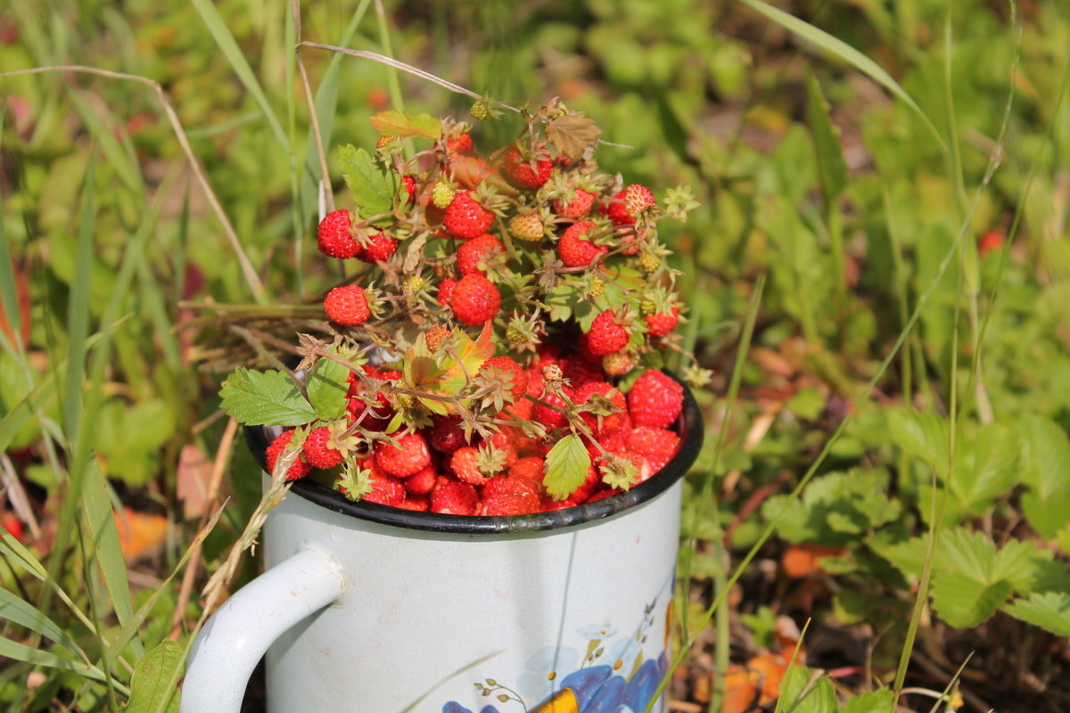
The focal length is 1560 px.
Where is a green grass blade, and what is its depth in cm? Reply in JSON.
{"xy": [80, 305], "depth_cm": 28.3}
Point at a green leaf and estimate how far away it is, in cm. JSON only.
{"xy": [825, 143], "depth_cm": 48.5}
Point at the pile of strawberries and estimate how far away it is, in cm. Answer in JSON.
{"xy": [491, 325], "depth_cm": 32.0}
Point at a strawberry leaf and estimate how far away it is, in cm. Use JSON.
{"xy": [264, 398], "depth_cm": 31.4}
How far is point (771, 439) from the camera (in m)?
0.474
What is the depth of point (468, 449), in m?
0.315
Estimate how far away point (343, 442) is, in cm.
29.9
